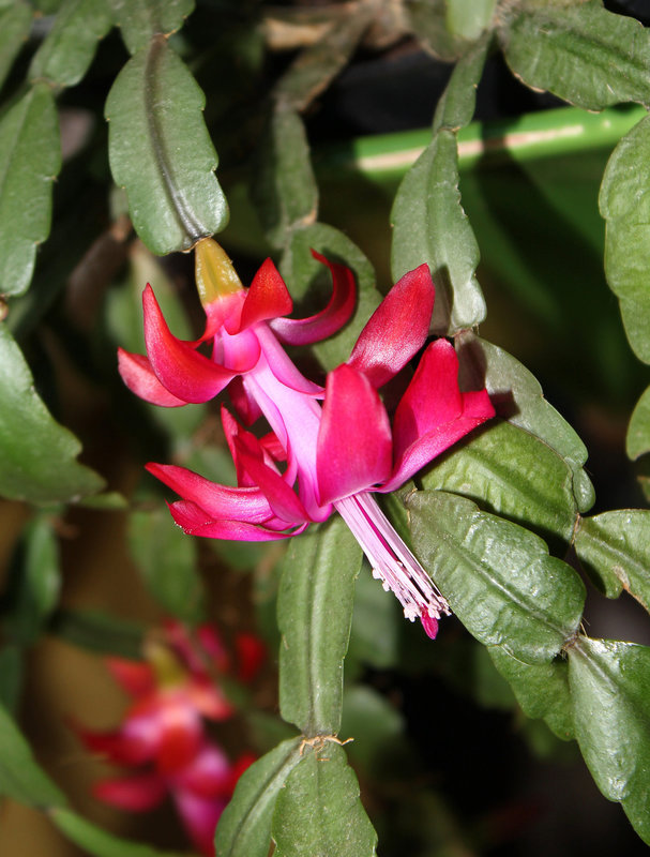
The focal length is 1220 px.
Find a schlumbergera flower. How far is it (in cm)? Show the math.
Pixel: (308, 412)
Endpoints: (148, 287), (447, 605)
Size in the image = √((447 − 148)² + (605 − 287)²) = 436 px
Physical size ≈ 7.3 cm
Distance = focal length × physical size ÷ size in the image = 1220 × 7.3 ÷ 436 = 20.4 cm
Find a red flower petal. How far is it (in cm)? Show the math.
Pixel: (434, 412)
Endpoints: (393, 490), (457, 358)
Size in the image = √((457 − 393)² + (490 − 358)²) = 147 px
Physical size ≈ 2.4 cm
Distance = focal length × physical size ÷ size in the image = 1220 × 2.4 ÷ 147 = 19.9 cm
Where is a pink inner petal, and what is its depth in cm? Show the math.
Pixel: (351, 437)
Endpoints: (348, 495), (353, 370)
Size in the image = √((353 − 348)² + (495 − 370)²) = 125 px
Physical size ≈ 1.9 cm
Distance = focal length × physical size ÷ size in the image = 1220 × 1.9 ÷ 125 = 18.5 cm
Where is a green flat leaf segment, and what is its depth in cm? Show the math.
Pixel: (316, 627)
Endpoints: (307, 736), (325, 524)
Size in the image = √((325 − 307)² + (736 − 524)²) = 213 px
Physical size ≈ 3.8 cm
Distance = focal length × physical size ÷ size in the image = 1220 × 3.8 ÷ 213 = 21.8 cm
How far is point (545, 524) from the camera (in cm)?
20.4
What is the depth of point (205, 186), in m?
0.209
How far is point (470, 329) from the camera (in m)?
0.211
